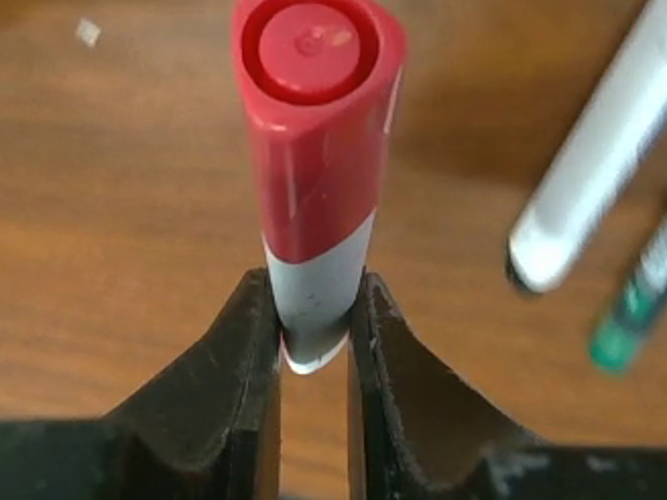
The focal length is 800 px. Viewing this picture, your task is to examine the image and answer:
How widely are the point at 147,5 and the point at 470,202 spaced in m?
0.08

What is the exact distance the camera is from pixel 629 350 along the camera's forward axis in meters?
0.18

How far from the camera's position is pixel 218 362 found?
10.0 cm

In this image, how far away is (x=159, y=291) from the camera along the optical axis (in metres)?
0.23

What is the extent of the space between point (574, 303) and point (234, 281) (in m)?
0.09

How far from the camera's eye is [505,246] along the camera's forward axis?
0.18 m

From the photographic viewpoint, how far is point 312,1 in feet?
0.24

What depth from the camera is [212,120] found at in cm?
18.5

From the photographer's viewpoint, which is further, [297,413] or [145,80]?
[297,413]

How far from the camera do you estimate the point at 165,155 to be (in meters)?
0.20

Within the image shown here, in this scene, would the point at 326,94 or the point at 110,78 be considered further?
the point at 110,78

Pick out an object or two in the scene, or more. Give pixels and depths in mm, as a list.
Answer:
- red-capped pen (318, 129): 73 mm

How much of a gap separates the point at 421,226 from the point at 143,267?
0.275 feet

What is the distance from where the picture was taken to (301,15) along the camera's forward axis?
7.4 cm

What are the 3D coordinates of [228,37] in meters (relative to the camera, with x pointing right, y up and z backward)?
(-0.023, 0.046, -0.170)

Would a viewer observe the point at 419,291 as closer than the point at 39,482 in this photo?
No

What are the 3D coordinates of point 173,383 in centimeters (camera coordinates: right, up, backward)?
(-1.9, -1.5, -9.4)

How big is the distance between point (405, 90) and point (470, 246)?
1.63 inches
